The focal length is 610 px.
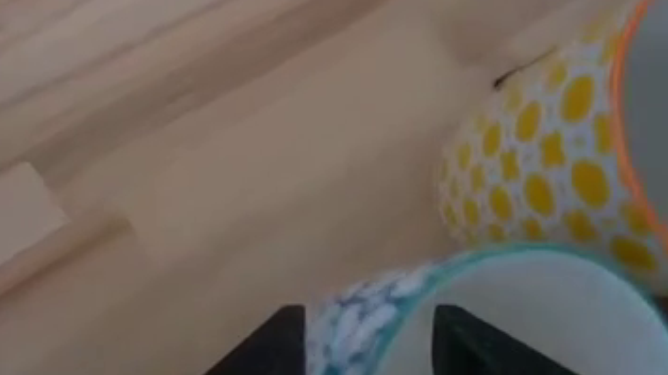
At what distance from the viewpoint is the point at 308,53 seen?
39.5 cm

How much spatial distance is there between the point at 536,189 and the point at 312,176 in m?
0.222

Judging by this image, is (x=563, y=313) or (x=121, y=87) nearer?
(x=563, y=313)

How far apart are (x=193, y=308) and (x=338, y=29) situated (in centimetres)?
20.0

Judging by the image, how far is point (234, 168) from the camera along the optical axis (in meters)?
0.368

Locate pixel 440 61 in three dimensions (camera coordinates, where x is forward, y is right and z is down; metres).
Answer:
(0.425, 0.072, -0.086)

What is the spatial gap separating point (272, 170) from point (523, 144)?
218 millimetres

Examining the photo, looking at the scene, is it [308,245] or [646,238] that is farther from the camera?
[308,245]

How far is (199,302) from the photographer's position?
34.9 cm

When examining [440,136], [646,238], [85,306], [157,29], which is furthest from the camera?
[440,136]

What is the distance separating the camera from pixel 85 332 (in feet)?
1.073

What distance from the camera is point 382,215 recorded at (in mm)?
394

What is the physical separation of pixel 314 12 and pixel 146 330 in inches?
8.80

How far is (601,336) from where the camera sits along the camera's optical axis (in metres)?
0.154

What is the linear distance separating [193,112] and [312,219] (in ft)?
0.316

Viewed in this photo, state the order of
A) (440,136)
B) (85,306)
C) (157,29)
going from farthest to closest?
(440,136)
(157,29)
(85,306)

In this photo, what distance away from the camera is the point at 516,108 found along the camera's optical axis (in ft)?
0.616

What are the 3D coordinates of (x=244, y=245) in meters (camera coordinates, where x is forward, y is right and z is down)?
(0.362, -0.054, 0.035)

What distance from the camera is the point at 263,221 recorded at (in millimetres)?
368

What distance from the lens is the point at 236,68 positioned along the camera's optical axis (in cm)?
37.8

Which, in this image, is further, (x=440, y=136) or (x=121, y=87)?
(x=440, y=136)

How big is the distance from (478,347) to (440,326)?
0.014m

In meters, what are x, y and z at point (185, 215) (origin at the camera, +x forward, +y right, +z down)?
(0.354, -0.087, 0.017)
